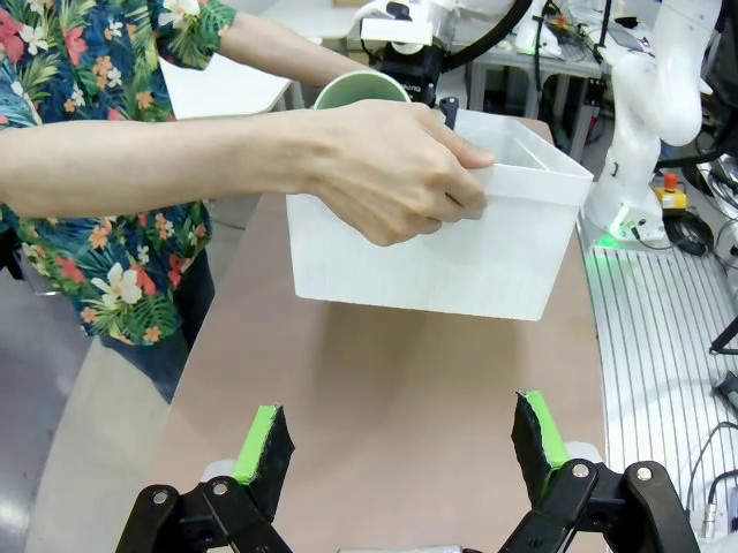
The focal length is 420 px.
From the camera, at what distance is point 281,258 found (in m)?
0.698

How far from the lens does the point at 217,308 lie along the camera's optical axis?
641mm

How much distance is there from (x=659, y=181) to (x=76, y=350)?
2409mm

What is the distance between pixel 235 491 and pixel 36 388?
222.6 cm

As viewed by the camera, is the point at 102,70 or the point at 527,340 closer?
the point at 102,70

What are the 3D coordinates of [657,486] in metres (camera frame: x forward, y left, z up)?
(0.072, -0.066, -0.047)

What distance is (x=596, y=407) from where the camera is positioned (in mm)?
503

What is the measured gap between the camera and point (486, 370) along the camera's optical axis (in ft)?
1.814

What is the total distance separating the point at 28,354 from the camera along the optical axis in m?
1.671

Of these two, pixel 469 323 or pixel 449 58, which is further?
pixel 469 323

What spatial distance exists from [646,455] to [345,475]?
0.523 metres

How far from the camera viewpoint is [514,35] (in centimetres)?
177.2

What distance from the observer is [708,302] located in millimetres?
748

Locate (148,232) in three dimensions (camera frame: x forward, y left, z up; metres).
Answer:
(0.586, 0.346, 0.080)

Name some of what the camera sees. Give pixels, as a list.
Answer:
- mint cup (363, 91)
- basket (461, 248)

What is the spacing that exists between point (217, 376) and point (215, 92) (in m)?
0.972

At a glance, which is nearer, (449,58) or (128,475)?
(449,58)

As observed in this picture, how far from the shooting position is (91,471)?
130.4cm
